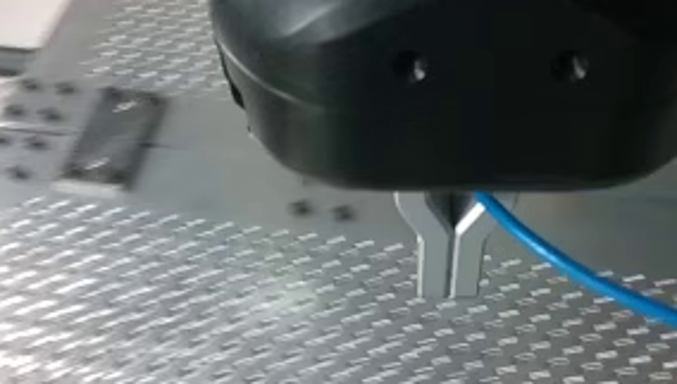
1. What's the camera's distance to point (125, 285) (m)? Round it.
About 0.49m from the camera.
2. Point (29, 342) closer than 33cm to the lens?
Nope.
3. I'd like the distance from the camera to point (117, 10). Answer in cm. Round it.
About 67cm.
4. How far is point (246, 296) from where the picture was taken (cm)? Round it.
48cm from the camera.
